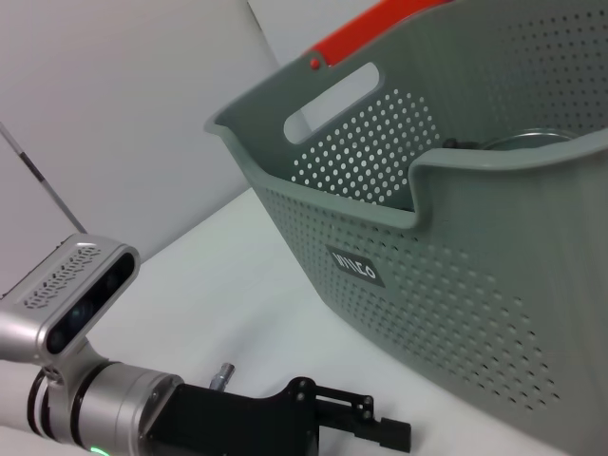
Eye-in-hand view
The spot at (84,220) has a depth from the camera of 81.5 cm.
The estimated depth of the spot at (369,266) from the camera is 33.7 cm.
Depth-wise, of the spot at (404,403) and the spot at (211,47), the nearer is the spot at (404,403).
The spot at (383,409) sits 39.4 cm from the camera.
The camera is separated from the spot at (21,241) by 78.5 cm.
